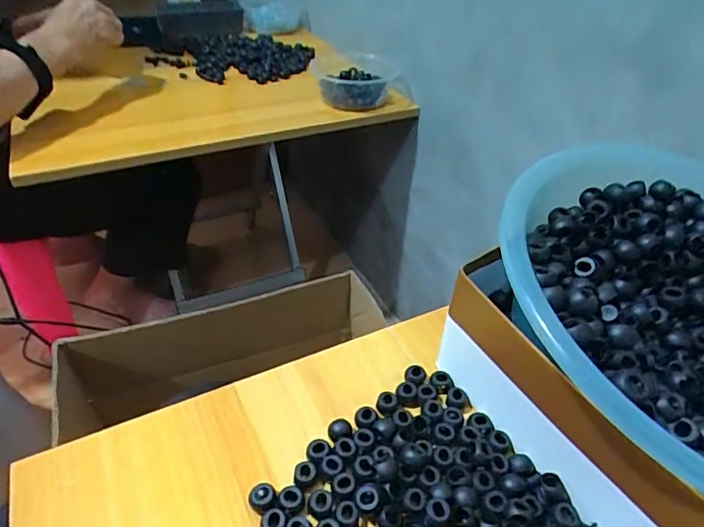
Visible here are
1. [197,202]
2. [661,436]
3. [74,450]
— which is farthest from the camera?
[197,202]

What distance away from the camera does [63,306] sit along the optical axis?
89.1 centimetres

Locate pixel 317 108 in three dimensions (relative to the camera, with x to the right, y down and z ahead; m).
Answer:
(-0.056, -0.249, 0.791)

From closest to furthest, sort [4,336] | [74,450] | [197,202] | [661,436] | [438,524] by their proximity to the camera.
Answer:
[661,436], [438,524], [74,450], [4,336], [197,202]

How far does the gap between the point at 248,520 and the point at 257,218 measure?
1084 millimetres

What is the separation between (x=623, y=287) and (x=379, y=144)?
758mm

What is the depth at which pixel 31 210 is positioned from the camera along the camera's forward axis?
78.2 centimetres

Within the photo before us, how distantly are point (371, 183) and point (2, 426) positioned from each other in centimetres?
88.8

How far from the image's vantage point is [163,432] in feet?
1.17

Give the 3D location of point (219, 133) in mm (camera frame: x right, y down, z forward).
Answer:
(-192, -188, 714)

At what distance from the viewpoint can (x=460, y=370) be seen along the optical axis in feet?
1.27

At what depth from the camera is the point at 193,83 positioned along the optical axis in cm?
87.8

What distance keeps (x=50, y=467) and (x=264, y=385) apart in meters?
0.15

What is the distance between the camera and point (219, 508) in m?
0.32

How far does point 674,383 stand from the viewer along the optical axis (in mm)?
294

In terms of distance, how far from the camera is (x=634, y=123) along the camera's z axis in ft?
1.57

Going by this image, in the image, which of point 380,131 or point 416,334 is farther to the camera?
point 380,131

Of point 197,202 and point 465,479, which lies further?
point 197,202

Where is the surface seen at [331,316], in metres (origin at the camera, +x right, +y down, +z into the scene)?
(-0.035, 0.090, 0.843)

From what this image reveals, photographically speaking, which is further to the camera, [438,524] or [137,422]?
[137,422]

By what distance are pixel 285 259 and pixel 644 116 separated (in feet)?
3.46

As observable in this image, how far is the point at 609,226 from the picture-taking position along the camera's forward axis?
0.36 metres
